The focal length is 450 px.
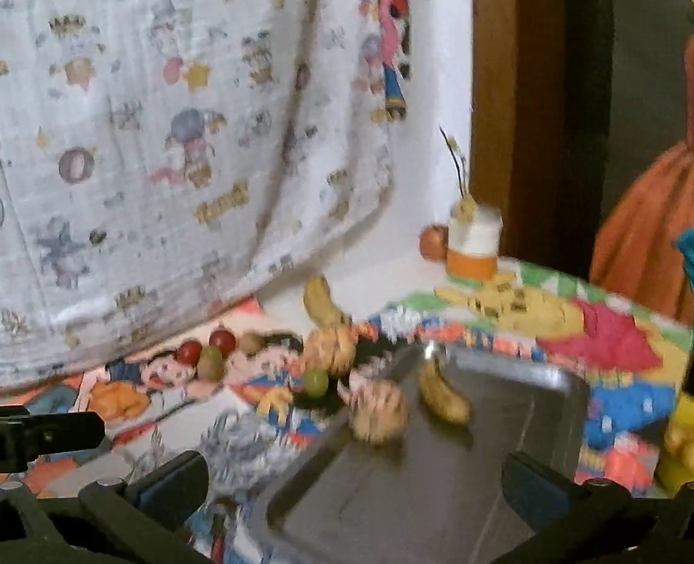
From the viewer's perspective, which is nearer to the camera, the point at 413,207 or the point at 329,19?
the point at 329,19

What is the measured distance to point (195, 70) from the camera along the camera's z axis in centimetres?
41.9

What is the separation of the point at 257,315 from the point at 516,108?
1.650 ft

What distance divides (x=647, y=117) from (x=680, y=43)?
0.545 ft

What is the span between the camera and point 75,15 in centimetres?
31.9

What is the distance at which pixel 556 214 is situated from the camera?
33.70 inches

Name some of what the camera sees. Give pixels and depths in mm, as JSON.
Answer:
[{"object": "patterned cloth", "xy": [105, 139], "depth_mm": 378}, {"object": "banana", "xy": [443, 391], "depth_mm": 385}, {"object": "netted tan fruit", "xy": [378, 409], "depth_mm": 343}, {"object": "metal tray", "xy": [520, 413], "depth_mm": 383}, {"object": "green grape", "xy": [315, 383], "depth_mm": 420}, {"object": "reddish fruit", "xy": [433, 243], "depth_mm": 738}]

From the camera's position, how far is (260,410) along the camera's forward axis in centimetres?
40.0

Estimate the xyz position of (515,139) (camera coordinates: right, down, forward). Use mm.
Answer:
(265, -233, 671)

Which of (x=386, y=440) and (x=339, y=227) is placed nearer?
(x=386, y=440)

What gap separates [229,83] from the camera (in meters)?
0.448

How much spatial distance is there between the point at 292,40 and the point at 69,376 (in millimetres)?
454

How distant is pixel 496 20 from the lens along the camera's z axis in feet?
1.993

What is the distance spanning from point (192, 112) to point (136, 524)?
447 millimetres

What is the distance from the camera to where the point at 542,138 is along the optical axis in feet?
2.417

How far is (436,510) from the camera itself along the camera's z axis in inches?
11.51

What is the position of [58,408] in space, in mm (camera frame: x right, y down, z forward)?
(-300, 120, 390)

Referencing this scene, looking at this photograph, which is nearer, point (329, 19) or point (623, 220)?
point (329, 19)
